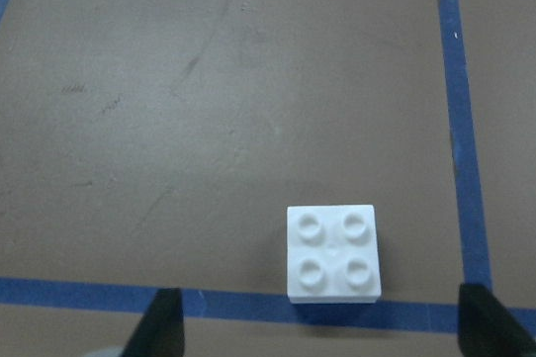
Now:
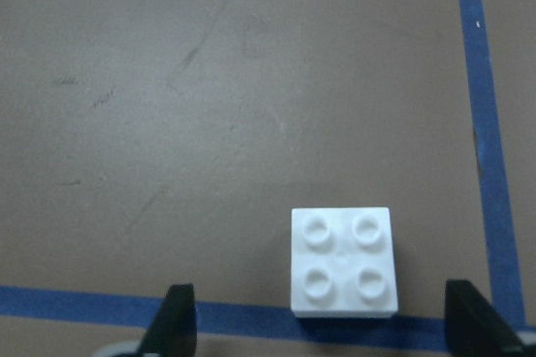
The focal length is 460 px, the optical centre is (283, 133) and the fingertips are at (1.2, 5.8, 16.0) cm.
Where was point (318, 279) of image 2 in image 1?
[311, 268]
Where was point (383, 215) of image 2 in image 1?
[368, 211]
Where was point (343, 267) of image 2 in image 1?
[333, 258]
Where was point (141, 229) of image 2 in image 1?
[150, 226]
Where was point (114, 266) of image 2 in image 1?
[126, 260]
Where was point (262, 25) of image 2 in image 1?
[257, 35]
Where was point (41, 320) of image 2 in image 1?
[61, 310]
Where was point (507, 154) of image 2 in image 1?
[480, 156]
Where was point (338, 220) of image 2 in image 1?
[329, 216]
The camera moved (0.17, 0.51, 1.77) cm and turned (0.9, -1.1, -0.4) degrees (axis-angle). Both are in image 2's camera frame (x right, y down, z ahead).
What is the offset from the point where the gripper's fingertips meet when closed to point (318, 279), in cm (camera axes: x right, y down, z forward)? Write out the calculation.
Match in image 1: (311, 268)
Lens distortion: small
Corrected for the turn = (311, 268) rotated by (-0.9, 1.1, 0.4) degrees = (319, 276)
Parallax in y = 276 - 279 = -3 px, too small to triangulate
Estimated depth: about 14.0 cm
Right of the camera = (x - centre x) * depth / focal length = (318 - 283) * 14.0 / 460 = 1.1 cm
Down from the camera = (y - centre y) * depth / focal length = (279 - 133) * 14.0 / 460 = 4.4 cm
Offset = (right, down, depth) - fingertips = (1.1, 4.4, 14.0) - (1.2, 5.8, 16.0) = (-0.1, -1.4, -2.0) cm
If I closed now, would that point be between the fingertips? maybe
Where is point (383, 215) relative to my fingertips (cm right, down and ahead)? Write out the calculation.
Match in image 1: (368, 211)
Lens distortion: small
Corrected for the turn = (368, 211) rotated by (-0.9, 1.1, 0.4) degrees = (377, 219)
Parallax in x = 377 - 383 = -6 px, too small to triangulate
Estimated depth: about 14.8 cm
Right of the camera = (x - centre x) * depth / focal length = (383 - 283) * 14.8 / 460 = 3.2 cm
Down from the camera = (y - centre y) * depth / focal length = (215 - 133) * 14.8 / 460 = 2.6 cm
Offset = (right, down, depth) - fingertips = (3.2, 2.6, 14.8) - (1.2, 5.8, 16.0) = (2.0, -3.2, -1.2) cm
If I closed now, would that point be between the fingertips? no
